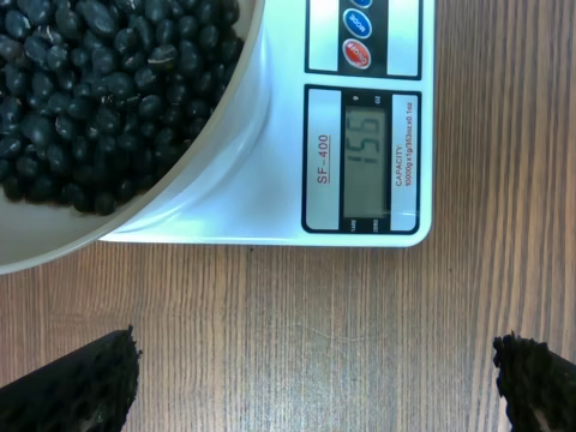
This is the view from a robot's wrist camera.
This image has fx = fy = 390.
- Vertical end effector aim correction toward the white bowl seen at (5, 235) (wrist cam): Up.
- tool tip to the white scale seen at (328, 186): 96 mm.
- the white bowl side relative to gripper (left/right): Left.
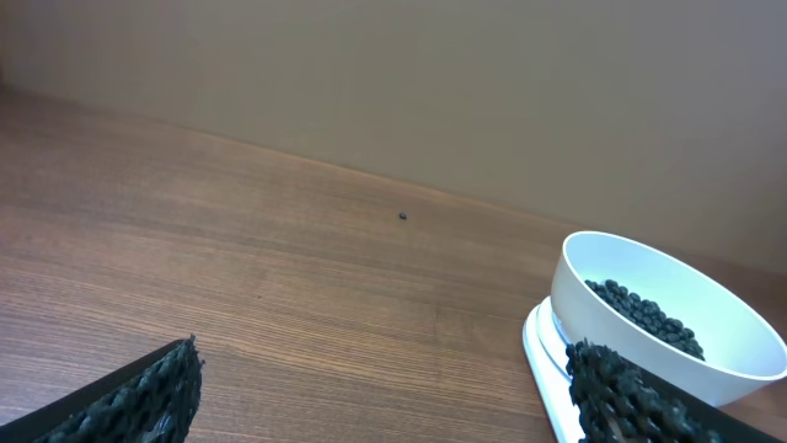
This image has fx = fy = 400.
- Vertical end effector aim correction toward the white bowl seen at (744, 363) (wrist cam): Down.
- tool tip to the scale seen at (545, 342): 280 mm.
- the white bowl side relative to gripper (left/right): Right.
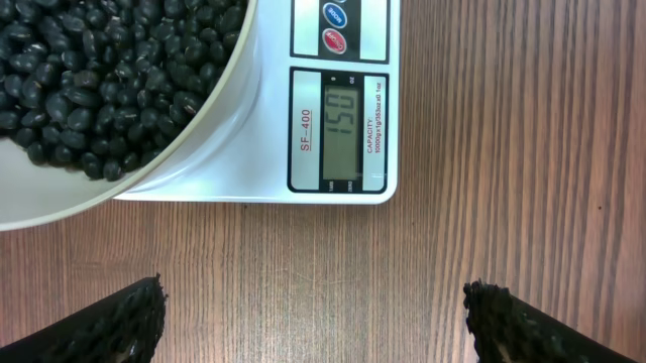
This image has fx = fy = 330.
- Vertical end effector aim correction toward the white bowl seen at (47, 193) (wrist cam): Up.
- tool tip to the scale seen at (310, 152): 97 mm.
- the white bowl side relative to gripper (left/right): Left.
